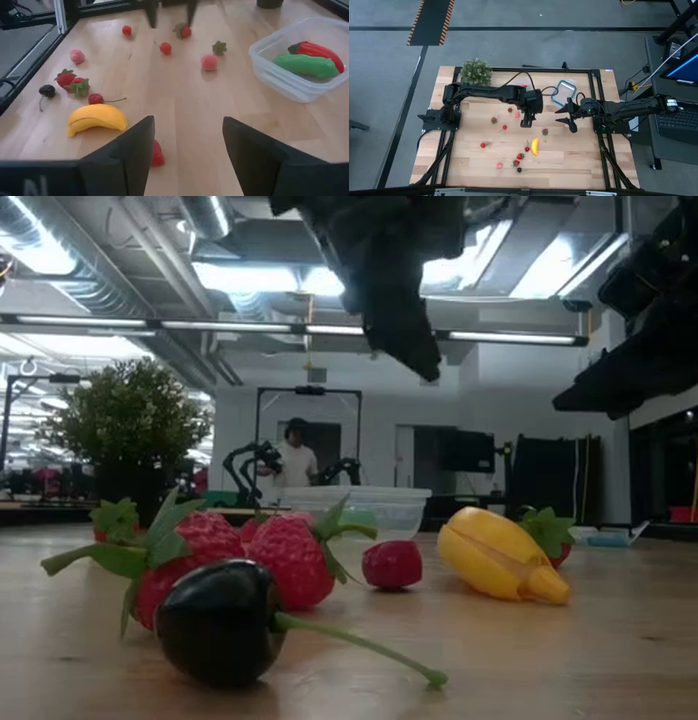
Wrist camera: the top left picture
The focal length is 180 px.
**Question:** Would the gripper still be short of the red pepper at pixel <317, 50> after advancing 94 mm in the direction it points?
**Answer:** Yes.

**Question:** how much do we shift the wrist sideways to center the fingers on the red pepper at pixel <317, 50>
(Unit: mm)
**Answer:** From here, 225 mm to the right.

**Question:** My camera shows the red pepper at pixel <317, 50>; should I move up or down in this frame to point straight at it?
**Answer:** Camera frame says up.

